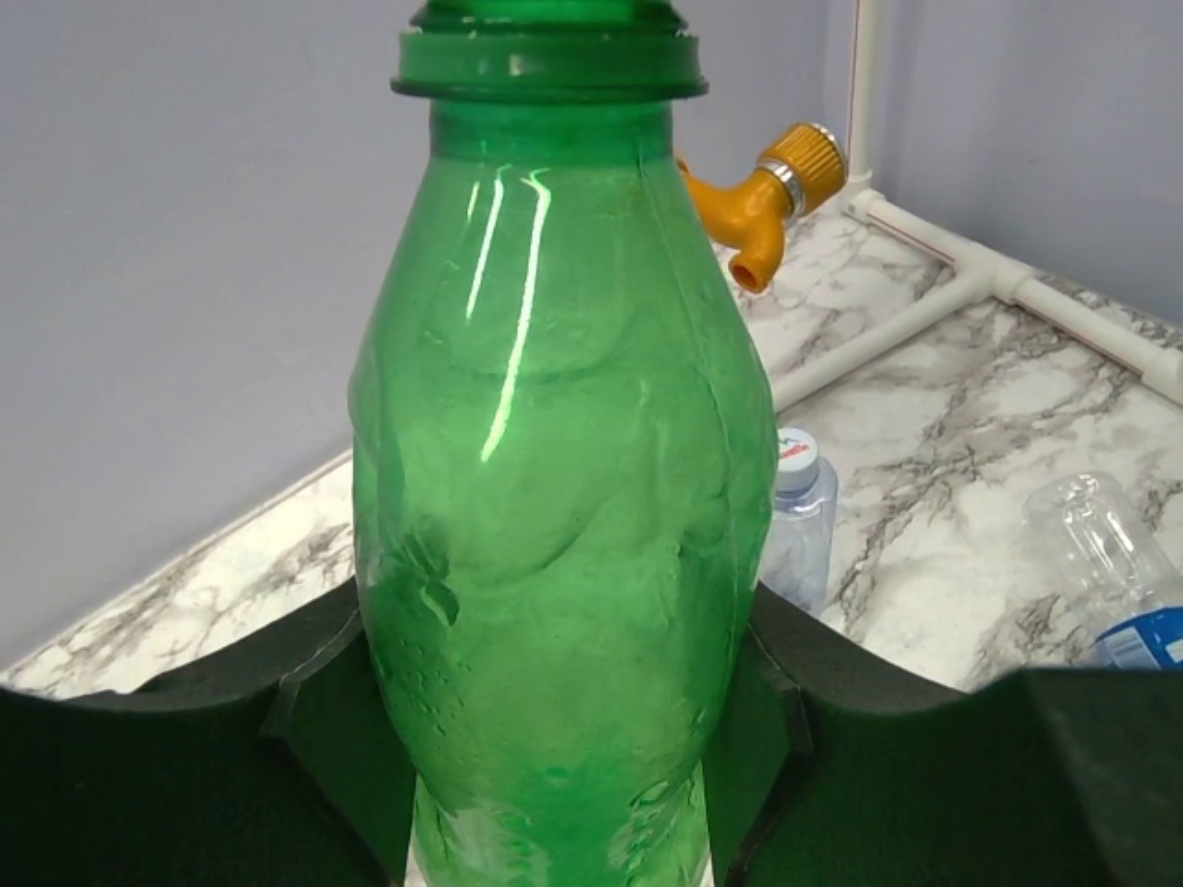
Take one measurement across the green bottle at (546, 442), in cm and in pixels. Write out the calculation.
Real size ≈ 4.9 cm
Edges: (351, 416), (772, 474)
Size in pixels = √((772 − 351)² + (474 − 416)²) = 425 px
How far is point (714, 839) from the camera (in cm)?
11.3
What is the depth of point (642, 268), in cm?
7.0
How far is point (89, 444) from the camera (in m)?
0.567
